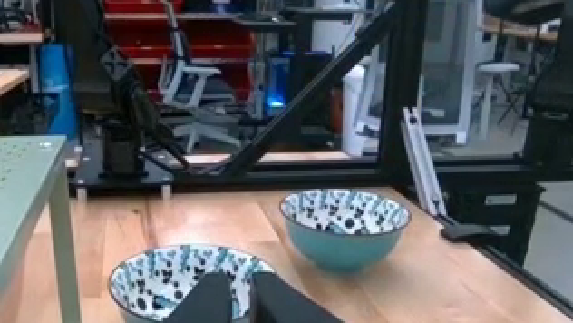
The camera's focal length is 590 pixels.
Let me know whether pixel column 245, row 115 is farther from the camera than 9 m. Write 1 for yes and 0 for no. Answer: 0
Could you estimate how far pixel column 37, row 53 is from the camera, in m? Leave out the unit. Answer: 3.62
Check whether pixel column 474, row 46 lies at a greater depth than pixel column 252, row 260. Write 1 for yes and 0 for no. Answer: 1
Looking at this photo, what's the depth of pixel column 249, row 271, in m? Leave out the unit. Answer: 0.44
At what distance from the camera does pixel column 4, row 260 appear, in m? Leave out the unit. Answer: 0.21
